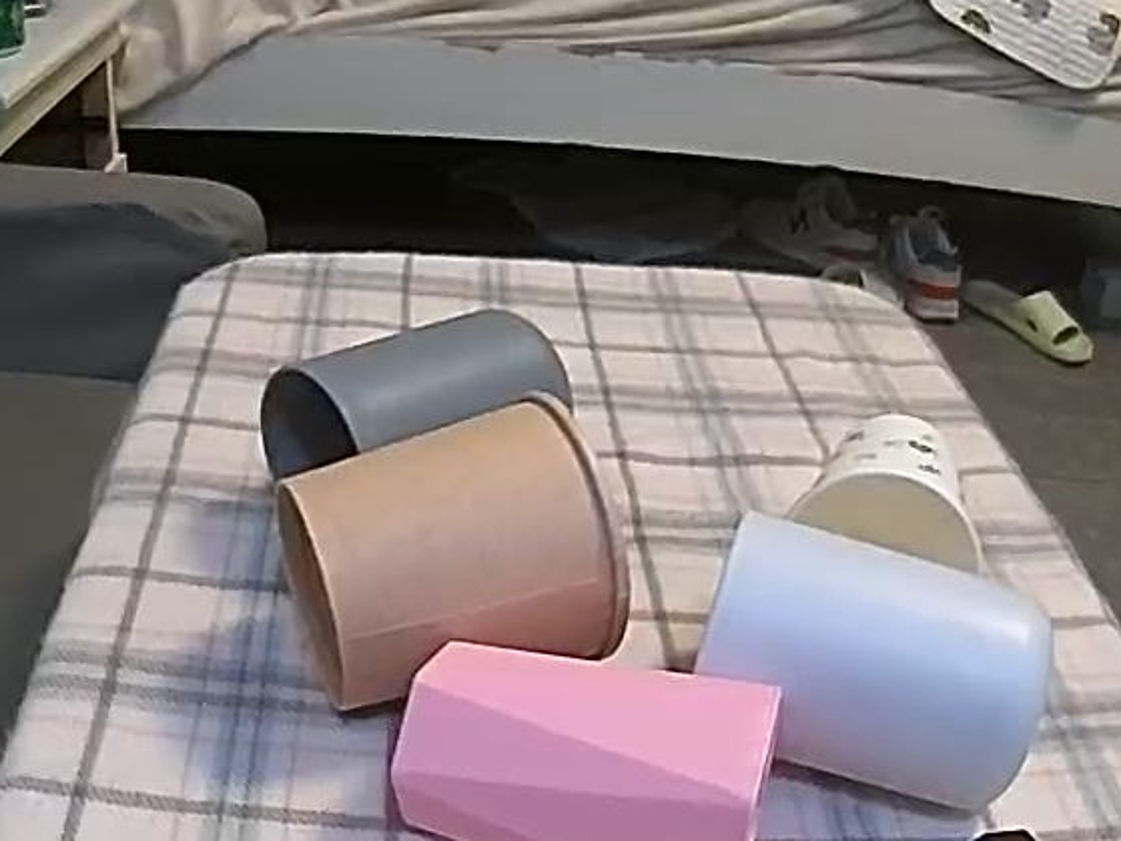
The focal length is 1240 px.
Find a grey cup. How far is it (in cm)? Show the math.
Location: (414, 392)
Edges: (261, 423), (556, 352)
Span in pixels = sqrt((556 - 261)**2 + (423 - 352)**2) = 303 px
Actual span ~ 11.4 cm
Depth = focal length * actual span / span in pixels = 1240 * 11.4 / 303 = 46.7 cm
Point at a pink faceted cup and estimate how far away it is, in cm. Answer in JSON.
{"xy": [586, 775], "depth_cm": 30.0}
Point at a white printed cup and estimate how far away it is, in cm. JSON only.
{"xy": [885, 482], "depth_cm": 38.5}
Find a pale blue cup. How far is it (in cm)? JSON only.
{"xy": [873, 655], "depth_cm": 33.1}
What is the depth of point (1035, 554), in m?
0.47
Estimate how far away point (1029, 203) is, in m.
2.05
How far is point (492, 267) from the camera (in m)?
0.67
